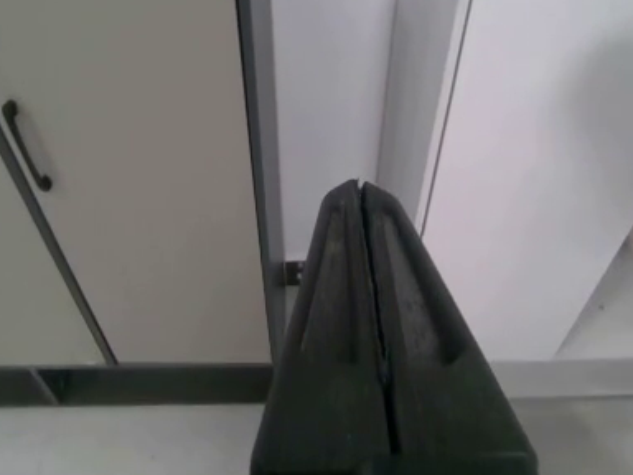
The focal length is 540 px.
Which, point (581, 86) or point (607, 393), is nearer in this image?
point (581, 86)

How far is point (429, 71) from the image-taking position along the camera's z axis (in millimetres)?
540

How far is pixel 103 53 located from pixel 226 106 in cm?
11.5

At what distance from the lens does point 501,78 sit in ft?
1.60

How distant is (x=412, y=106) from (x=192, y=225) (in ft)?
0.94

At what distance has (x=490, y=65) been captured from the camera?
1.571 feet

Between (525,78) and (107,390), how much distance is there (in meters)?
0.82

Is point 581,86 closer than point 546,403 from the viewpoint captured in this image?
Yes

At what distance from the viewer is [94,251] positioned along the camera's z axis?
64.8 cm

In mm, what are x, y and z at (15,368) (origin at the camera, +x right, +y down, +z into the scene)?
(-464, 202, 830)

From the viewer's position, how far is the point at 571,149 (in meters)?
0.55

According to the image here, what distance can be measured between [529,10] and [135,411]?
85.0 centimetres

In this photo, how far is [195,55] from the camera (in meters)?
0.47

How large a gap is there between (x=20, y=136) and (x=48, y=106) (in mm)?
44

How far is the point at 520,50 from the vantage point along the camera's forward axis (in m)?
0.47

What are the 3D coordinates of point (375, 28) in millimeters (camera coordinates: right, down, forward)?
(80, -290, 743)

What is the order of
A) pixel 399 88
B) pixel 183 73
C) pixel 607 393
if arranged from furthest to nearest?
pixel 607 393
pixel 399 88
pixel 183 73

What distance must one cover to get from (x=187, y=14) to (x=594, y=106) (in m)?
0.38

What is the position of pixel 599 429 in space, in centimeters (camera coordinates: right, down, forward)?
(48.6, 33.1, 93.4)

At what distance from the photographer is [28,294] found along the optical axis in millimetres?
702

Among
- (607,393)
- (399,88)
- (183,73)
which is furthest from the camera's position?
(607,393)

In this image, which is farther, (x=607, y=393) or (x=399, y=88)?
(x=607, y=393)

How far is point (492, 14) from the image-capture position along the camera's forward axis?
17.50 inches
